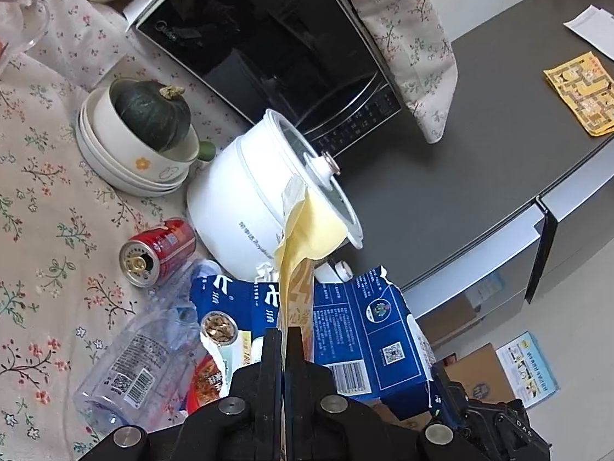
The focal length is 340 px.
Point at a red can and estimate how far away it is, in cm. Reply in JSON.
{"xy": [157, 254], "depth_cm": 29.9}
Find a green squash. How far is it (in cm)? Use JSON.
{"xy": [151, 122], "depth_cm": 34.0}
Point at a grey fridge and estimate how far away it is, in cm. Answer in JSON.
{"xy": [541, 111], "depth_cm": 56.8}
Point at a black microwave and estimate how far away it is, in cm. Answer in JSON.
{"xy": [261, 34], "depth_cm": 42.7}
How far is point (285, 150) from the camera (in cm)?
38.8
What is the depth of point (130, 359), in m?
0.205
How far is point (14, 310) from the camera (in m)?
0.190
